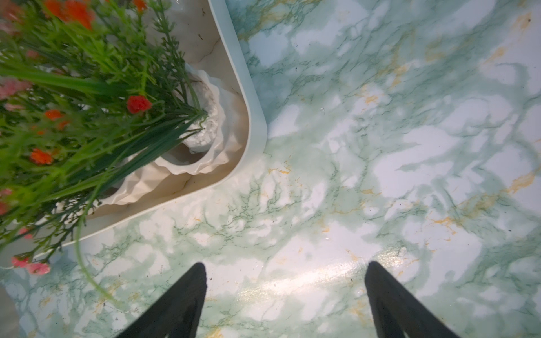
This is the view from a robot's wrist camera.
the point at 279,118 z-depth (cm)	22.5
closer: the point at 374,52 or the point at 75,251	point at 374,52
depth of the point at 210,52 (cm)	23.4
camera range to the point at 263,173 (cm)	23.0
